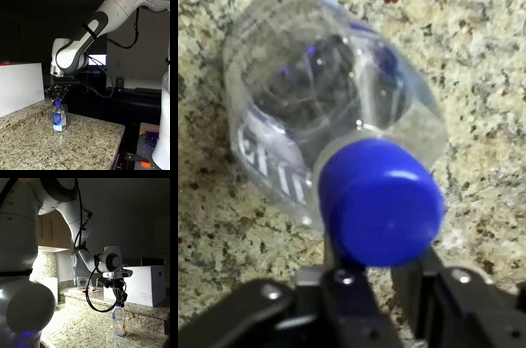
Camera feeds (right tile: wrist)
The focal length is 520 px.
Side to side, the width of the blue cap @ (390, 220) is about 2.8 cm.
